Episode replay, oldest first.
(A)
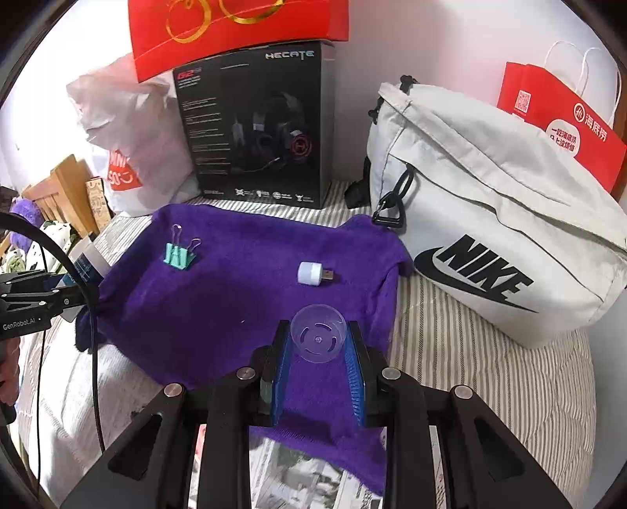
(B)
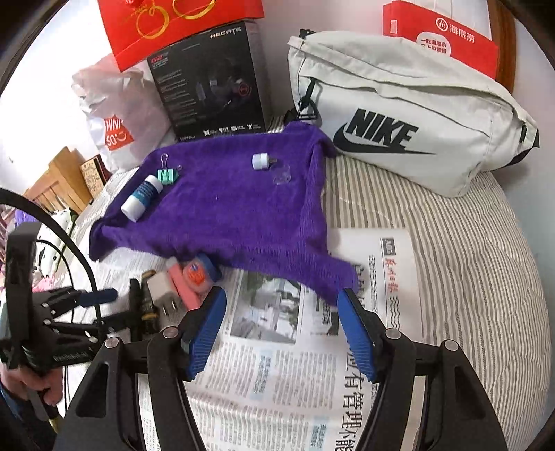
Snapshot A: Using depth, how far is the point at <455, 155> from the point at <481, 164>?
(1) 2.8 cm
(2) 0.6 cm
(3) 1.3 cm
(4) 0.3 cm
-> (1) 2.8 cm
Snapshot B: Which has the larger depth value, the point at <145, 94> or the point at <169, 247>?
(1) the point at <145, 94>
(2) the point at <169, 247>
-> (1) the point at <145, 94>
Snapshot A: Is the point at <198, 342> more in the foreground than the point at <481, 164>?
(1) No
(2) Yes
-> (1) No
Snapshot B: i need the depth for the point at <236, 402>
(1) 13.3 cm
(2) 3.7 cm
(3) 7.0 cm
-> (1) 13.3 cm
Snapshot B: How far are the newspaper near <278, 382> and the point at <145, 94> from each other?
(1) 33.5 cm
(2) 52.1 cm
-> (2) 52.1 cm
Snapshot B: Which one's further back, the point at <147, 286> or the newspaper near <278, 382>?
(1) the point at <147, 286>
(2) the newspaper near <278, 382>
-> (1) the point at <147, 286>
